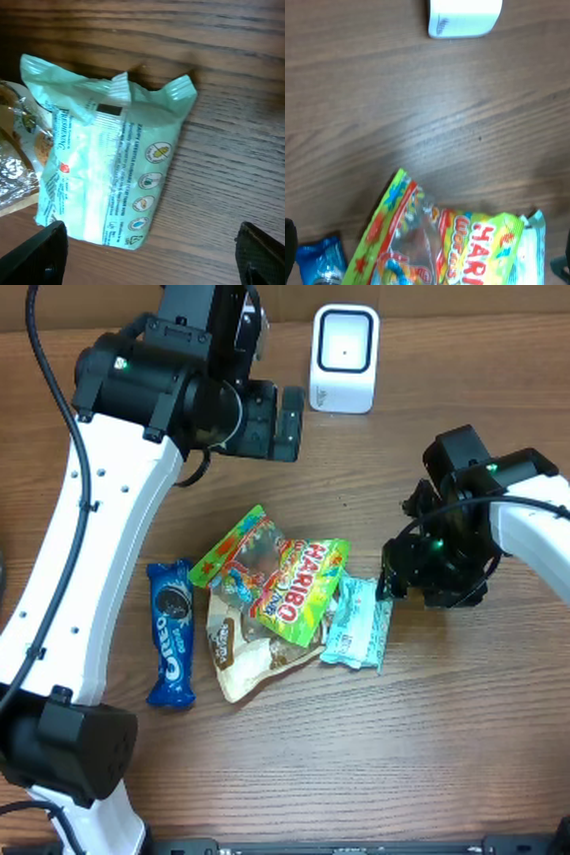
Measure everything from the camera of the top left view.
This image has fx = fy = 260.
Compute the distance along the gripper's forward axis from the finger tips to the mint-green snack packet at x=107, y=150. 2.9 cm
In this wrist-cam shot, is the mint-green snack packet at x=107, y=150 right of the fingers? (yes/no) no
